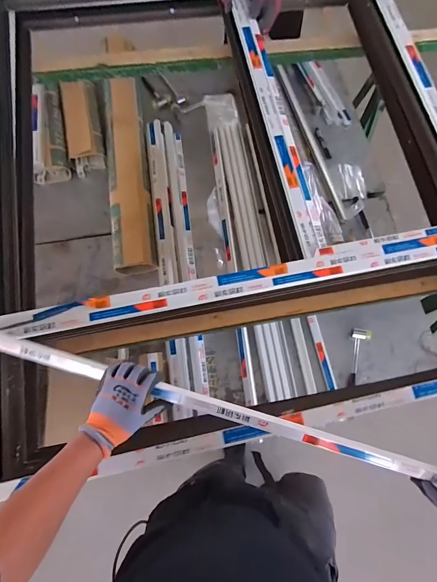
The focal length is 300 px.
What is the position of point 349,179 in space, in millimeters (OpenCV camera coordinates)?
(489, -397, 1104)

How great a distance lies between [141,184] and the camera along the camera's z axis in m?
1.084

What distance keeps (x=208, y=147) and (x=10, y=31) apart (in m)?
0.635

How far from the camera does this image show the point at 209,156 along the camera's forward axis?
1.171 m

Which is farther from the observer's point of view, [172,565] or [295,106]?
[295,106]

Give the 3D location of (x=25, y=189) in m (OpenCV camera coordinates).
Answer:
(-0.491, -0.254, 0.875)

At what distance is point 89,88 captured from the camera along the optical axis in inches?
48.96

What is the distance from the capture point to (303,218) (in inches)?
27.29

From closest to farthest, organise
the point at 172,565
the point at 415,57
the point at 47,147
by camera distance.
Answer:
the point at 172,565 → the point at 415,57 → the point at 47,147

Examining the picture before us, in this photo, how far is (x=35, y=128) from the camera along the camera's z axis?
118.1cm

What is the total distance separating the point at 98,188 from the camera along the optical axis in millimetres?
1223

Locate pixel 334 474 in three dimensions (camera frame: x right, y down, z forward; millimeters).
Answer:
(422, 660, 986)

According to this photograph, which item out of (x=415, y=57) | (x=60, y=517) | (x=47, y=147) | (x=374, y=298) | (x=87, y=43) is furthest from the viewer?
(x=87, y=43)

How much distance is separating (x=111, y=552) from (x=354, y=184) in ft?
4.019

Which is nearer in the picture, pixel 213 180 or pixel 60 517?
pixel 60 517

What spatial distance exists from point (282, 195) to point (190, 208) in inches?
17.20

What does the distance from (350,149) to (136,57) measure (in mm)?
884

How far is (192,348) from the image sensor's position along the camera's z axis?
2.910 feet

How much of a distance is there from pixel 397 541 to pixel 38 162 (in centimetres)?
166.1

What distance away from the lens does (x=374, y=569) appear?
80.0 cm

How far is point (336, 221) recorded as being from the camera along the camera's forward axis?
1.031m

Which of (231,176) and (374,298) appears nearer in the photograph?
(374,298)

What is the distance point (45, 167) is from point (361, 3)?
46.99 inches
